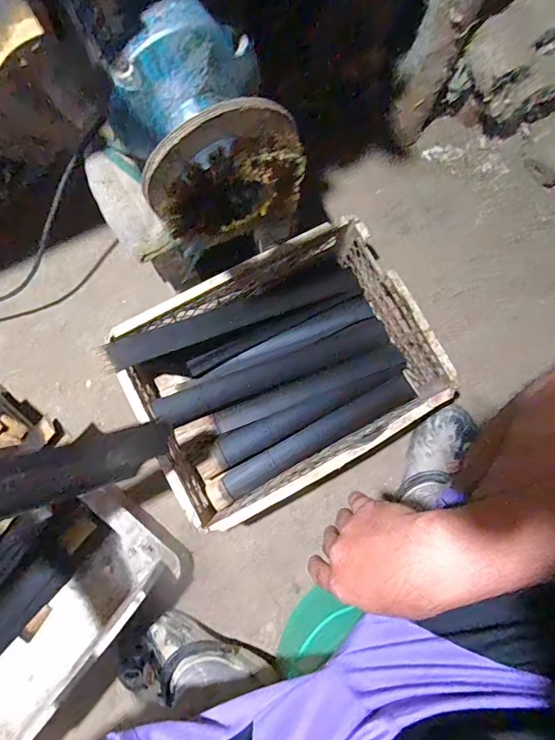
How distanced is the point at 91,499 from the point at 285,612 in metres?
0.35

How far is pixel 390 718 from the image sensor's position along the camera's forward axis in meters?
0.34

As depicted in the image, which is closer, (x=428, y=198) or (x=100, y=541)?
(x=100, y=541)

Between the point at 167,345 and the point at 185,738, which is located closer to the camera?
the point at 185,738

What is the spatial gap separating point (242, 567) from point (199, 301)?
1.414 feet

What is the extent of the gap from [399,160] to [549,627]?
73.7 cm

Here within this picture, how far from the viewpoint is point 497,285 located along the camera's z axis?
2.721ft

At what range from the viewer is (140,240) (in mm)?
510

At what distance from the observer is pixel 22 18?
0.714 feet

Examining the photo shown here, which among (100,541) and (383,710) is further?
(100,541)

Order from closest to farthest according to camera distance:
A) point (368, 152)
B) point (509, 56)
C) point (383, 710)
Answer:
point (383, 710)
point (509, 56)
point (368, 152)

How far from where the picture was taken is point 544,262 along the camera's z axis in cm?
80.4

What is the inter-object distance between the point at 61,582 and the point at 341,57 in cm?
89.8

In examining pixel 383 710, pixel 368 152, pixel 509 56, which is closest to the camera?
pixel 383 710

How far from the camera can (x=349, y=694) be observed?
1.217 feet

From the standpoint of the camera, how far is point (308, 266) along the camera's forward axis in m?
0.68

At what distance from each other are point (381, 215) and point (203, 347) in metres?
0.41

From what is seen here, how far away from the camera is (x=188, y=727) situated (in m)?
0.39

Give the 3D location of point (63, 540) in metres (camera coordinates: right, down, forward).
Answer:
(-0.327, 0.260, 0.650)

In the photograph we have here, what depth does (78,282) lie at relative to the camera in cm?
74.4

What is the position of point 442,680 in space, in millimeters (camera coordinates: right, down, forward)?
(135, 254, 349)

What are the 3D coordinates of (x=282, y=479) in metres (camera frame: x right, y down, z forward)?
(0.007, 0.155, 0.605)

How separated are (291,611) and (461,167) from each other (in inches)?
32.70
